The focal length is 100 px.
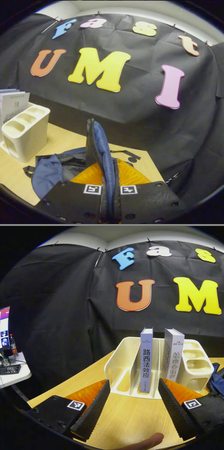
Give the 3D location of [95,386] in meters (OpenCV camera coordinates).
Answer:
(-0.027, 0.074, 0.120)

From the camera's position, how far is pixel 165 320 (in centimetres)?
56.2

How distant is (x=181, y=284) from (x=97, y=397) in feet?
2.513

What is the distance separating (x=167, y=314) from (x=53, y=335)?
0.838 meters

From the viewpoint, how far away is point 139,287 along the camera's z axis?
62.1cm

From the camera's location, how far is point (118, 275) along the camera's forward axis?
0.682 m

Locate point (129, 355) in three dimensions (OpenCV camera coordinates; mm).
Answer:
(84, 98, 467)

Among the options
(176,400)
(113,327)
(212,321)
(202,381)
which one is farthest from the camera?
(113,327)

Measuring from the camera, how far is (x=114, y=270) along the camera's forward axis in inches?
27.07

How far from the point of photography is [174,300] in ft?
1.660

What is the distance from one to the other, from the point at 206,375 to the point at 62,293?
38.28 inches

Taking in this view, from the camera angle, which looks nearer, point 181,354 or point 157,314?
point 181,354

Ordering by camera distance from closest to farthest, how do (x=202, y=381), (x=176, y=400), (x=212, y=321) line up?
(x=176, y=400)
(x=202, y=381)
(x=212, y=321)

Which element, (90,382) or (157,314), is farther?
(157,314)

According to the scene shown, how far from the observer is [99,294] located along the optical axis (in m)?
0.776

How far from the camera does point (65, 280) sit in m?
0.619

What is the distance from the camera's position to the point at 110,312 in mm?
762

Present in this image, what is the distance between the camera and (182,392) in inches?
2.97

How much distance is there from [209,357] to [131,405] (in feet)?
2.154

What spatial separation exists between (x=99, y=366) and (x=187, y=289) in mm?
802

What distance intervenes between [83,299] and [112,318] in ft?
1.101

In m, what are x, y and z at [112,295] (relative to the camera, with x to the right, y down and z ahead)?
(-0.010, -0.390, 0.731)

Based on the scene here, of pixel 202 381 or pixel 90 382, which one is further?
pixel 90 382
